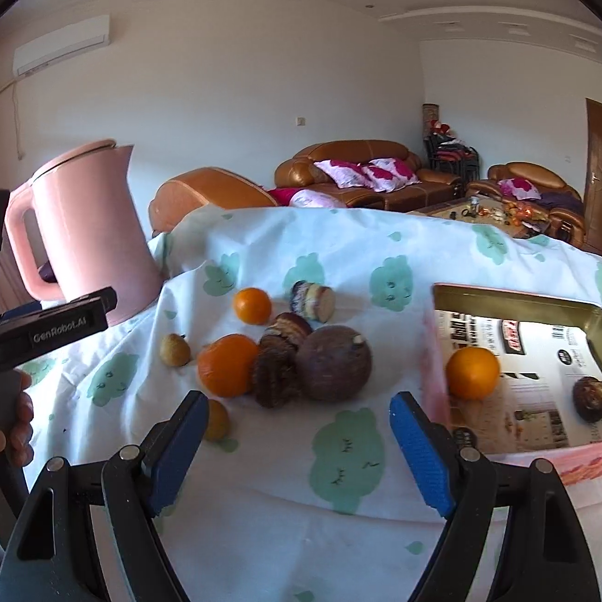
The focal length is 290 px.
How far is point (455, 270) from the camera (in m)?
0.252
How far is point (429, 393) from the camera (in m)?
0.152
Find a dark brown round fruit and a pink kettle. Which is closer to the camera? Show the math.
Dark brown round fruit: pixel (334, 358), depth ≈ 16.4 cm
Pink kettle: pixel (79, 197), depth ≈ 21.5 cm
Depths: 16.4 < 21.5
Closer: dark brown round fruit
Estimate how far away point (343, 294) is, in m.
0.282
